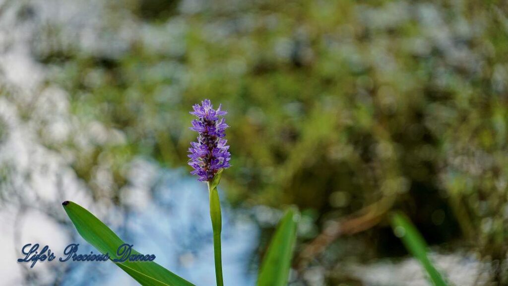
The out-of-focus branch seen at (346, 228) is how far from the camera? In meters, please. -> 1.387 m
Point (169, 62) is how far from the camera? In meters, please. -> 1.616 m
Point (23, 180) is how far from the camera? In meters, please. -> 1.162 m
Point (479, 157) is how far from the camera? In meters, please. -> 1.238 m
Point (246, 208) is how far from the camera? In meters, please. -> 1.491 m
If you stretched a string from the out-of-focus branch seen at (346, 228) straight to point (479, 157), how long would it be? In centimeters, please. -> 27.3 cm
